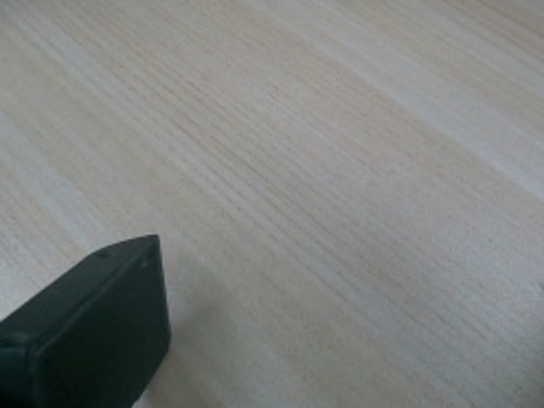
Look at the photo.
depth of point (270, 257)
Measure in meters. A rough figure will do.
About 0.11 meters
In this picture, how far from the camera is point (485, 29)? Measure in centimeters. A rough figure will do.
About 14 centimeters
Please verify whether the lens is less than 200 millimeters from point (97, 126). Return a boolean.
True
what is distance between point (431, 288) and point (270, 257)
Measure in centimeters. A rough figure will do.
About 4 centimeters
